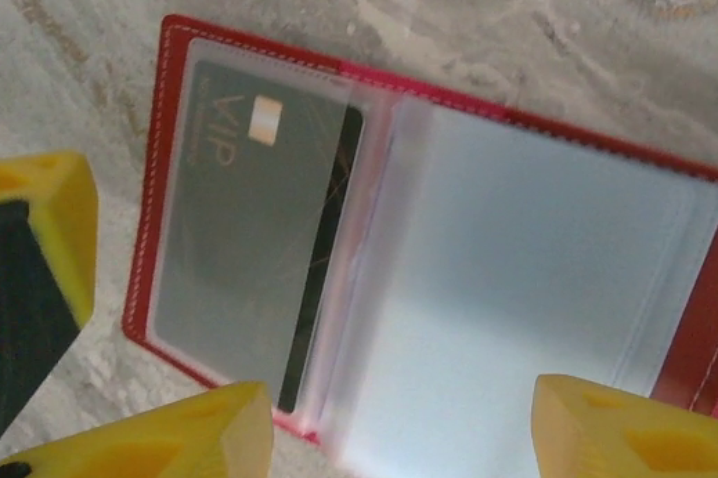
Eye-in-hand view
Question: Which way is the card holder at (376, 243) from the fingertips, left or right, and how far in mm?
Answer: left by 6

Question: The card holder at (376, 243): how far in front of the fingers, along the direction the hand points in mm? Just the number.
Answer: 51

